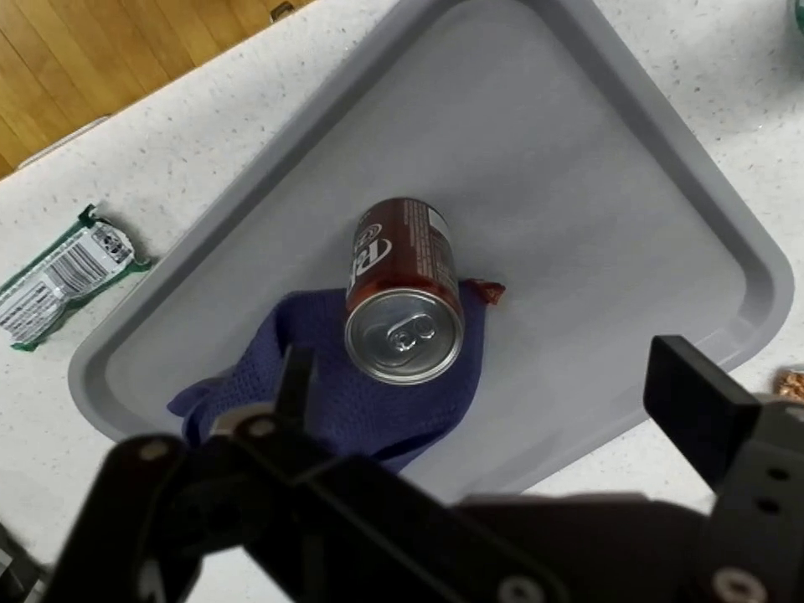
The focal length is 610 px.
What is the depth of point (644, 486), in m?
0.47
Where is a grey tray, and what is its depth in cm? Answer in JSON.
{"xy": [538, 142], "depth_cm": 33.6}
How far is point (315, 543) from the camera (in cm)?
9.4
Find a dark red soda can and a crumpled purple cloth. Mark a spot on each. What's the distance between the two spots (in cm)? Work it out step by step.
Dark red soda can: pixel (404, 252), depth ~ 29.1 cm
Crumpled purple cloth: pixel (404, 419), depth ~ 38.4 cm
Offset across the image ~ 9.9 cm
Depth offset = 38.4 - 29.1 = 9.3 cm
Distance = sqrt(offset across the image**2 + depth offset**2) = sqrt(9.9**2 + 9.3**2) = 13.6 cm
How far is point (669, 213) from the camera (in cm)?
35.3
